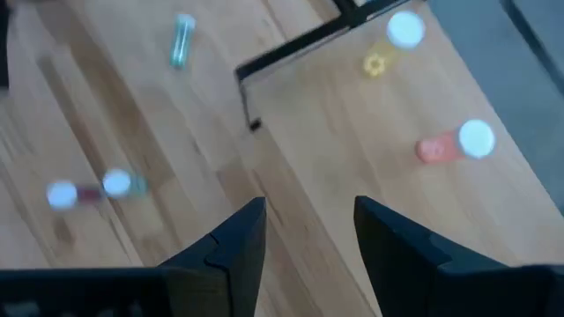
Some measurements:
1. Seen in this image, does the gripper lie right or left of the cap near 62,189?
Right.
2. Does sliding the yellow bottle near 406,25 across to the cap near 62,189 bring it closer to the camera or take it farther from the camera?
Farther.
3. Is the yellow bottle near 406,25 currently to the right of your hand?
Yes.
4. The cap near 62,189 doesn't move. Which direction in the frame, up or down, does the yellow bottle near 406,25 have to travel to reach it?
Down.
